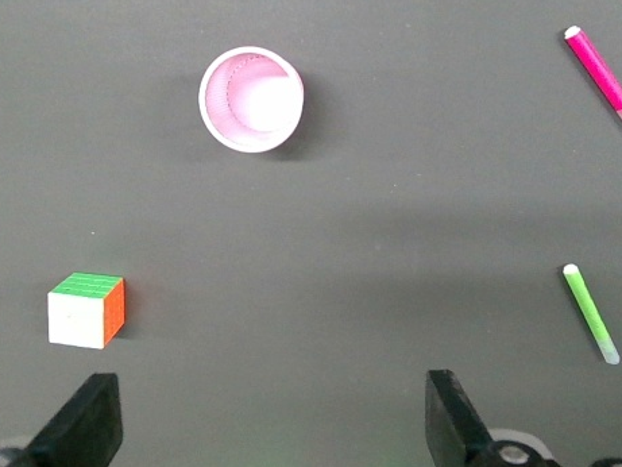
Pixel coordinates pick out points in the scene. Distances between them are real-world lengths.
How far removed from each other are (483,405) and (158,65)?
537 millimetres

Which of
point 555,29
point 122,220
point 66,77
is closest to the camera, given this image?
point 555,29

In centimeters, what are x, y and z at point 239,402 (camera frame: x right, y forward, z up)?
(-8.8, 65.3, -20.8)

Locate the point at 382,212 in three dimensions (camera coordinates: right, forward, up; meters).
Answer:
(0.077, 0.569, 0.023)

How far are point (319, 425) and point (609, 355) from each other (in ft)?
1.140

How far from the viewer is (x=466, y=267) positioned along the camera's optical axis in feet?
1.917

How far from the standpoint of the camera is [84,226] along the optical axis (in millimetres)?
593

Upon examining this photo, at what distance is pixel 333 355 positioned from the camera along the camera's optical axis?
2.053 feet

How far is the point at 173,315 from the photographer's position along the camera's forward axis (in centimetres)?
62.1

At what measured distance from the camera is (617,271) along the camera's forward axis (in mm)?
576

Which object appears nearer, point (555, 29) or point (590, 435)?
point (555, 29)

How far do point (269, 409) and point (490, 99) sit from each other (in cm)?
44.3

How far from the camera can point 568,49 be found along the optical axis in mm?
508

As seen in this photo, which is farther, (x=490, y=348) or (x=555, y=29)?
(x=490, y=348)

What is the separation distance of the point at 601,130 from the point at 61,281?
62.0cm

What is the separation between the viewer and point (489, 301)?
23.43 inches

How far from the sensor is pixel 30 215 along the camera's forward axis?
0.592 m

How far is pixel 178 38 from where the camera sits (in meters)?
0.524

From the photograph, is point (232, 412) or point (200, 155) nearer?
point (200, 155)

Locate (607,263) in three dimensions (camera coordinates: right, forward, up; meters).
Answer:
(0.325, 0.574, -0.033)

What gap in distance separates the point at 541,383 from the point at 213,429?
403mm

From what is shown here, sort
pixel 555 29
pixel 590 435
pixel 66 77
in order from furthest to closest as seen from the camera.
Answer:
pixel 590 435 > pixel 66 77 > pixel 555 29

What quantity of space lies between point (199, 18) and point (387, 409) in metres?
0.495
